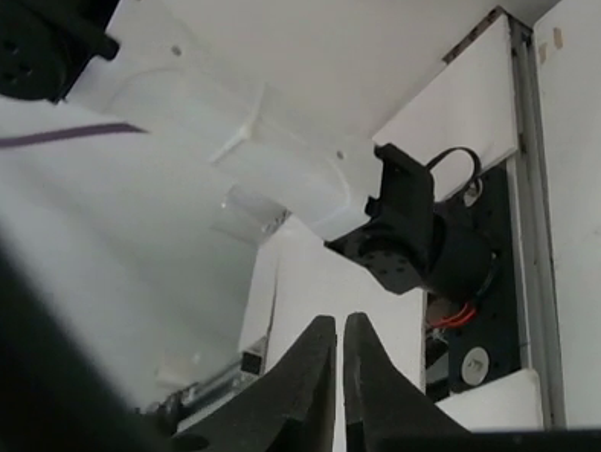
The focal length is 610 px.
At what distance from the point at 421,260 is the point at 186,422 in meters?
0.747

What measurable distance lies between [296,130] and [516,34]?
334mm

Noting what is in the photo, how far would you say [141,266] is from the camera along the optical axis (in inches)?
49.28

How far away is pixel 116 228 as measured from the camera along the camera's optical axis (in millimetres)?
1158

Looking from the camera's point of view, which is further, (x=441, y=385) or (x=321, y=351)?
(x=441, y=385)

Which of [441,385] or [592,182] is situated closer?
[592,182]

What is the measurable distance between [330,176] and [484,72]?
0.301m

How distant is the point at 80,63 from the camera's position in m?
0.327

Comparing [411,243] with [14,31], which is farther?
[411,243]

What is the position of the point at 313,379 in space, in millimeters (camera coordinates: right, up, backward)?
(2, -25, -99)

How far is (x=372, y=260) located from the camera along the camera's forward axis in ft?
1.437

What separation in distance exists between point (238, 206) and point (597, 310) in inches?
28.94

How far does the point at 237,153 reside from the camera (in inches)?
15.06

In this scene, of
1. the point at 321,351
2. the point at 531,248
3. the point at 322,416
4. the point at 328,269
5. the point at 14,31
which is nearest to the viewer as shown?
the point at 322,416

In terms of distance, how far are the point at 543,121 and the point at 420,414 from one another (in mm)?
476

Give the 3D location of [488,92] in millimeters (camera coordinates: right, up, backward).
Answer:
(188, 133, -590)

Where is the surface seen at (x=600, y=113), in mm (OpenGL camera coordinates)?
(229, 86, -441)

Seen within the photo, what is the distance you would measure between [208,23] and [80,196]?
0.497 meters

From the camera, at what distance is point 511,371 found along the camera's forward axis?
0.416 metres

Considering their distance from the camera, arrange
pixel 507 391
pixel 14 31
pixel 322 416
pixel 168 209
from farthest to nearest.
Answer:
pixel 168 209
pixel 507 391
pixel 14 31
pixel 322 416

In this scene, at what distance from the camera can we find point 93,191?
1.075 meters

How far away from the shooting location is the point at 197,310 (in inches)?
54.05

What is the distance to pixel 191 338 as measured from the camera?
146.8 centimetres
